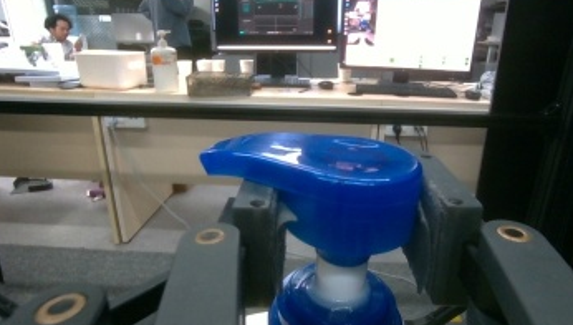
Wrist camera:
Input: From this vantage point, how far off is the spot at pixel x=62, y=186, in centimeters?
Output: 238.7cm
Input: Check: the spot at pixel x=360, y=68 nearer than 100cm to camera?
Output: no
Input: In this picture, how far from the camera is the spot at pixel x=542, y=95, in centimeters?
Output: 96.0cm
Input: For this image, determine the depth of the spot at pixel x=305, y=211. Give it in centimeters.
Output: 8.4cm
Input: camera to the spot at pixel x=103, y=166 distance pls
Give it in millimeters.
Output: 1633mm
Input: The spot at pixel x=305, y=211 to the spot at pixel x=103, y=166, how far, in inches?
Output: 68.8in
